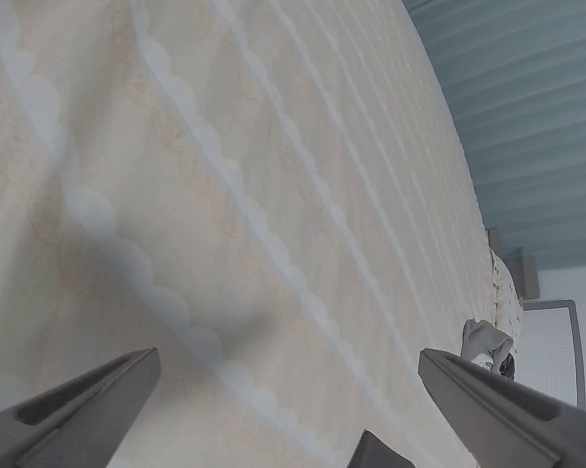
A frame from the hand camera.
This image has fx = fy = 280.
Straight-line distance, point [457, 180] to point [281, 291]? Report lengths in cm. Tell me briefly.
The direct distance between point [457, 180] and point [281, 291] works out to 81.0cm.
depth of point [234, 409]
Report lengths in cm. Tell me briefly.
Point [234, 409] is at a depth of 14.5cm.
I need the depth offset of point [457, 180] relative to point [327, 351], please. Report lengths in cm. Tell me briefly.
The camera's distance to point [457, 180] is greater than its distance to point [327, 351] by 56.3cm.
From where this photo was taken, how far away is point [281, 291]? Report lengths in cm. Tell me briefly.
Along the camera's viewing axis, point [281, 291] is 18.5cm out.
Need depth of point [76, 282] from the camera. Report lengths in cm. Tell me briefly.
In this image, the depth of point [76, 282] is roughly 9.7cm.
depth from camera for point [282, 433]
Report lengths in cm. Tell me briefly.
Measured from the camera, point [282, 433] is 16.8cm away.
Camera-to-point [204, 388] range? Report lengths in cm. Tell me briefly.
In this image, the depth of point [204, 388] is roughly 13.4cm.
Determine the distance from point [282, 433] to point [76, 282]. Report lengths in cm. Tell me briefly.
The distance of point [282, 433] from point [76, 282] is about 16.0cm.
